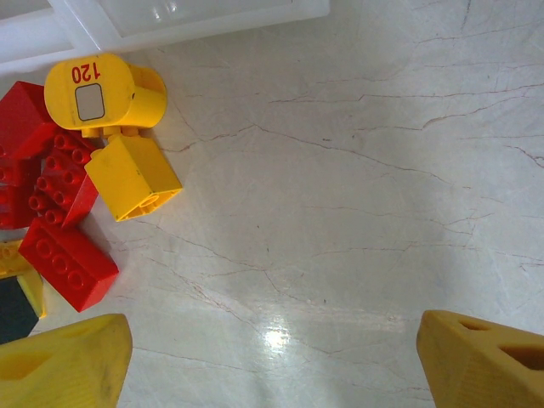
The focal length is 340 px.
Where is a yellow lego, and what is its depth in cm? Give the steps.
Location: (129, 172)
Opposite edges: (109, 138), (153, 210)
Size in the image = √((153 − 109)² + (210 − 138)²) = 84 px
Real size ≈ 5.0 cm
Depth = focal length × real size ÷ size in the image = 340 × 5.0 ÷ 84 = 20.2 cm
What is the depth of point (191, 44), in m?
0.198
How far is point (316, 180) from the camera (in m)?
0.187
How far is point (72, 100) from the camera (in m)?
0.189
